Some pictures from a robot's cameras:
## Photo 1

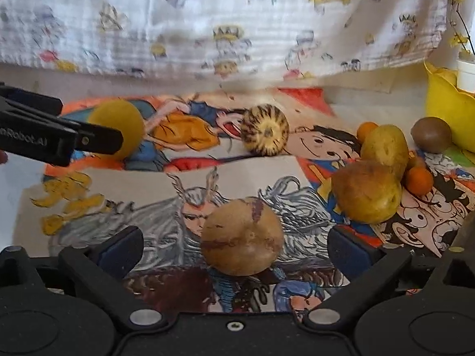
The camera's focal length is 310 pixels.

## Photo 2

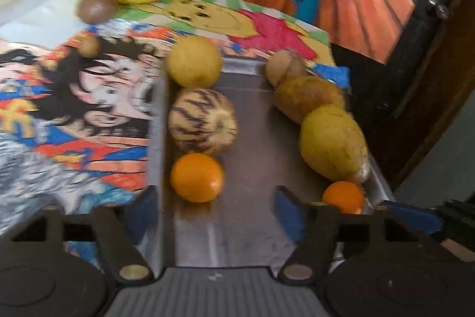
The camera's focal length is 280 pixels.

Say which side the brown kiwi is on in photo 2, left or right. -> left
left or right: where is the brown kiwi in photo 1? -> right
